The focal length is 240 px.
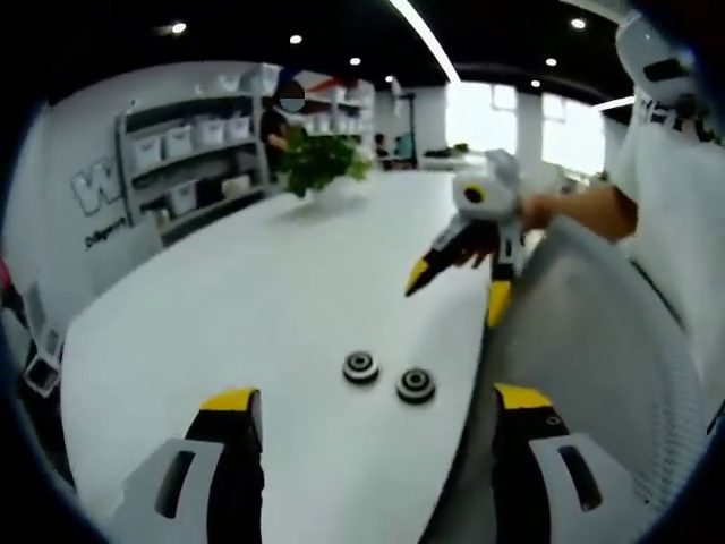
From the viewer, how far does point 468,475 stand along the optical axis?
0.531 feet

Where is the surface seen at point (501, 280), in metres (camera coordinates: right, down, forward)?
(0.143, 0.002, 0.236)

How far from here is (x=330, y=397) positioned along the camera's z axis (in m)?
0.252

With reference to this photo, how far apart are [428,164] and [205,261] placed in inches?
125.32

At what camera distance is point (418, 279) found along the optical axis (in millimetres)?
291

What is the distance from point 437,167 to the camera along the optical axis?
3.005 metres

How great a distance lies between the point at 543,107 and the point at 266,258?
536.8 centimetres

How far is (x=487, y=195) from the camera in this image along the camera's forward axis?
0.230 metres

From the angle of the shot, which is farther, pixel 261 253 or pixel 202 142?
pixel 202 142

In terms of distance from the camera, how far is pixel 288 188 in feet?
2.777

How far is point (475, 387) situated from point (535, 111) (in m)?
5.292

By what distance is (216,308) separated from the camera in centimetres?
40.9

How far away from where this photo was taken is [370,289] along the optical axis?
42.9cm

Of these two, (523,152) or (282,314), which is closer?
(282,314)

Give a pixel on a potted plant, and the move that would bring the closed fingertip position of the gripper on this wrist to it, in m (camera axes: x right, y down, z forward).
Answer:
(322, 166), offset (-0.171, -0.452, 0.649)

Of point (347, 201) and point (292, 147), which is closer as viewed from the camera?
point (292, 147)

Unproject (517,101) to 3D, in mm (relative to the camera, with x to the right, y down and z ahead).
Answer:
(2842, -3431, 3050)

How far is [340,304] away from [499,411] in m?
0.333
